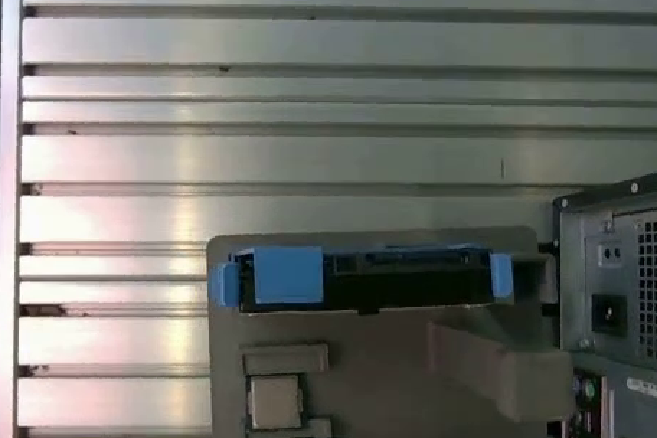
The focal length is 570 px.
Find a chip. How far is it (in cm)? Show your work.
Location: (277, 401)
Edges: (275, 376), (275, 430)
Apparent span = 430 − 376 = 54 px
Physical span ≈ 3.2 cm
Distance = focal length × physical span ÷ apparent span = 570 × 3.2 ÷ 54 = 33.8 cm
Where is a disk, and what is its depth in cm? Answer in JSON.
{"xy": [369, 278], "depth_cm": 22.3}
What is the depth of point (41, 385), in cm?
37.1
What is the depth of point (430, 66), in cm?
38.7
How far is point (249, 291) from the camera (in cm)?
22.0
